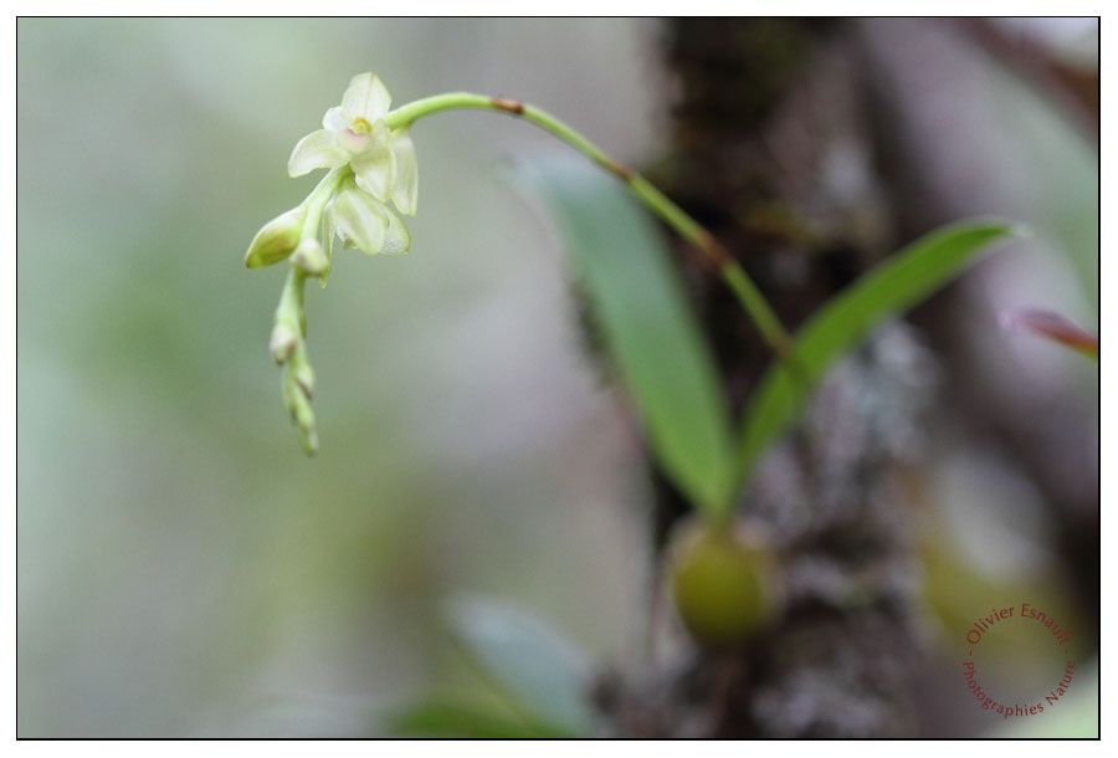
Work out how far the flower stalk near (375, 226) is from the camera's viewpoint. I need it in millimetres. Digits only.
98
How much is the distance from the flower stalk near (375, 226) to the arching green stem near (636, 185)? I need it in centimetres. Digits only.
2.1
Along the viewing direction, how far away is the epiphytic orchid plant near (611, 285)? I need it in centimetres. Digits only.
13.6
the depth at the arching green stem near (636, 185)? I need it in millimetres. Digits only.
106
